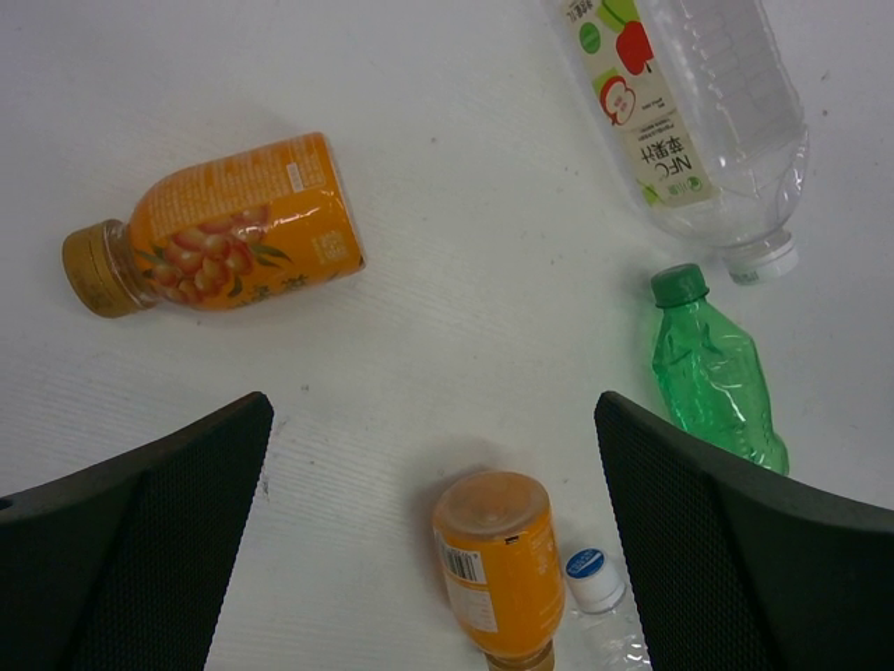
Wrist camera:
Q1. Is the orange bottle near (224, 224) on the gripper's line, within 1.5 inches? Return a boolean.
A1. false

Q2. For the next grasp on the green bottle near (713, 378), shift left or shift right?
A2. right

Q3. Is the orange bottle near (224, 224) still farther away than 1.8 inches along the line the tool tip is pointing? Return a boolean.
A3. true

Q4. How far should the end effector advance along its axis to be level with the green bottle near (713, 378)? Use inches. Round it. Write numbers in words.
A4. five inches

